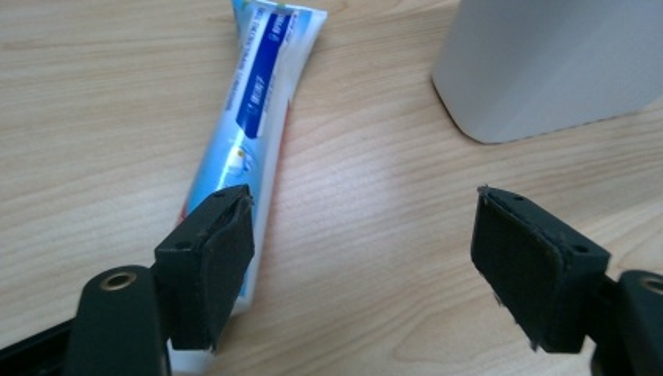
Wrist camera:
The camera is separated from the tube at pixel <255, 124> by 14.7 cm.
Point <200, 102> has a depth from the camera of 19.5 cm.
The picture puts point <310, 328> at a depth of 14.8 cm.
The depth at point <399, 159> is 19.1 cm.
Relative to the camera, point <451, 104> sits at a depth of 20.1 cm.
